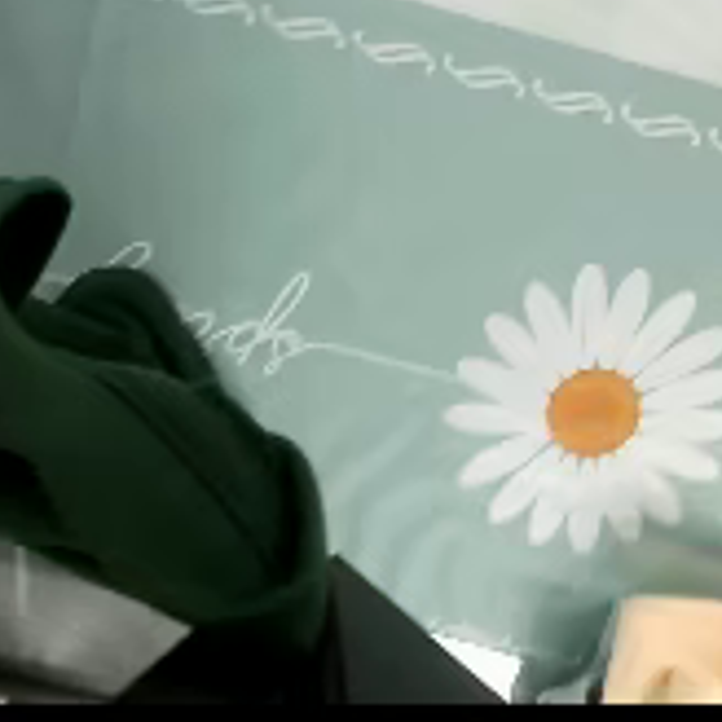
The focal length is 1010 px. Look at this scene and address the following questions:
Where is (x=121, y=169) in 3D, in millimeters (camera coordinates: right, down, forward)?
(-99, -79, 414)

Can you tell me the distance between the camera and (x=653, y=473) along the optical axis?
17.94 inches

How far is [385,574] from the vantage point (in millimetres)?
464

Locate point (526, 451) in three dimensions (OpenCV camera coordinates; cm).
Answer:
(7.3, 4.0, 45.1)

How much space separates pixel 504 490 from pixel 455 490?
0.071 ft

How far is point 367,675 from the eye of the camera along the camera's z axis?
0.14 metres

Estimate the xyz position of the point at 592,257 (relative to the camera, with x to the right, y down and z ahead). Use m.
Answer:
(0.096, -0.043, 0.430)

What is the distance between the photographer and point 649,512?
0.46 metres

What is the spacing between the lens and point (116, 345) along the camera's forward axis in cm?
42.2

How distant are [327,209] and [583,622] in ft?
0.73

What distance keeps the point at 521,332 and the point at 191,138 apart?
0.16m

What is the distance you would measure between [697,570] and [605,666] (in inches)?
2.46

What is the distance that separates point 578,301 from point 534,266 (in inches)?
0.96

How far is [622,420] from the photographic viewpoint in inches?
17.67

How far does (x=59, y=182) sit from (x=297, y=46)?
112 millimetres

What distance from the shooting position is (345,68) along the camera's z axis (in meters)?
0.41

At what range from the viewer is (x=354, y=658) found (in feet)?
0.49

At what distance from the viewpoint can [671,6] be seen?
1.324ft
